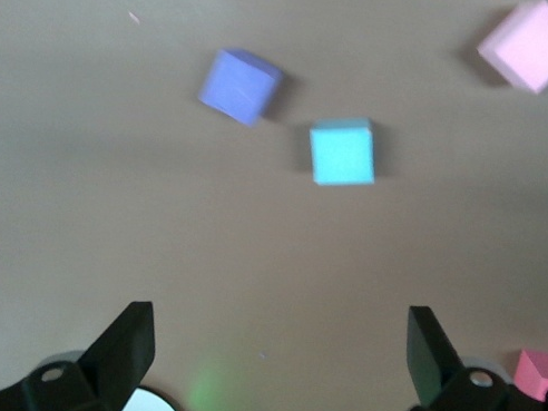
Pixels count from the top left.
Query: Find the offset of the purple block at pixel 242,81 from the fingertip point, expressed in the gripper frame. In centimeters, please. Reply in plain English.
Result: Move 5.9 centimetres left, 12.2 centimetres up and 29.6 centimetres forward.
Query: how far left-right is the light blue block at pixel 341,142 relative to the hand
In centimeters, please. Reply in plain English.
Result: For the light blue block at pixel 341,142: 4.4 centimetres right.
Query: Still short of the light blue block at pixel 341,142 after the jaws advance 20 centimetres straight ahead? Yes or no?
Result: yes
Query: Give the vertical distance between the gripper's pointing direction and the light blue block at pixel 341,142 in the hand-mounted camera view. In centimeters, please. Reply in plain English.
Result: The light blue block at pixel 341,142 is 6.0 centimetres up.
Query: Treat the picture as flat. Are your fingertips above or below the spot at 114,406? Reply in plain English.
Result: The fingertips appear above the spot at 114,406 in the picture.
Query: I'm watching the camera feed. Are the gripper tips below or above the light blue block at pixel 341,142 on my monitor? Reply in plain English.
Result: In the picture, the gripper tips are below the light blue block at pixel 341,142.
